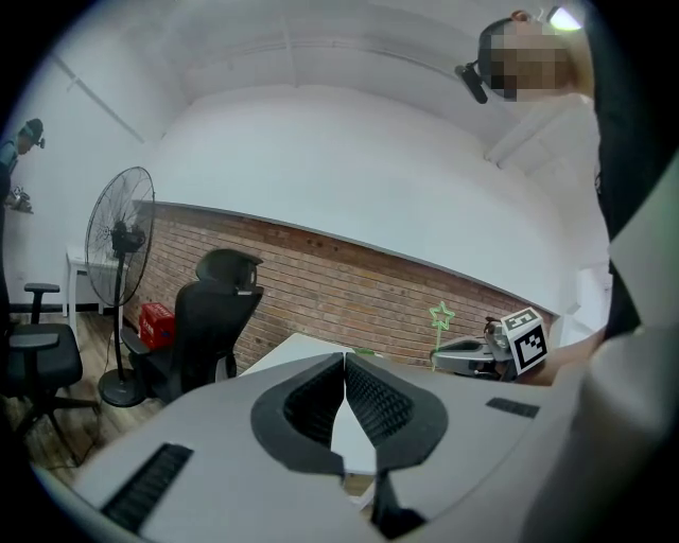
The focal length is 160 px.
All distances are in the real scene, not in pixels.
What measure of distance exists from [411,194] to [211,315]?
4.416 ft

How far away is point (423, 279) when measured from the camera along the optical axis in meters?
1.10

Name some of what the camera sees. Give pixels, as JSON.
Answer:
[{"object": "star", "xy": [441, 315]}]

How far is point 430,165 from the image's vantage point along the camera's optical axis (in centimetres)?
106.3

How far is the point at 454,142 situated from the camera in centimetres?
112.1

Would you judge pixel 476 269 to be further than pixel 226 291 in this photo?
Yes

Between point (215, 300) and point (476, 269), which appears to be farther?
point (476, 269)

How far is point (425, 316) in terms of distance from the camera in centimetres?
107.6

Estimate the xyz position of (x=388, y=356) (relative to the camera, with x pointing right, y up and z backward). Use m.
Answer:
(0.329, -0.597, -1.033)

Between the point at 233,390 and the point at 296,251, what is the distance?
1.08 m

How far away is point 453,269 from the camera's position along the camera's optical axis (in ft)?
3.23

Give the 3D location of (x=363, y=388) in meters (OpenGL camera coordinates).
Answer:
(0.012, -0.067, -0.080)

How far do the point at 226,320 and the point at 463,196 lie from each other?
5.881 ft

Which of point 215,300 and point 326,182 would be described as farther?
point 326,182

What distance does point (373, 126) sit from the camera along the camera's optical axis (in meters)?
1.08

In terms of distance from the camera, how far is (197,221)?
1.07m

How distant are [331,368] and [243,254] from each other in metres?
0.66

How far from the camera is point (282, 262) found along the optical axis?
1.07 meters
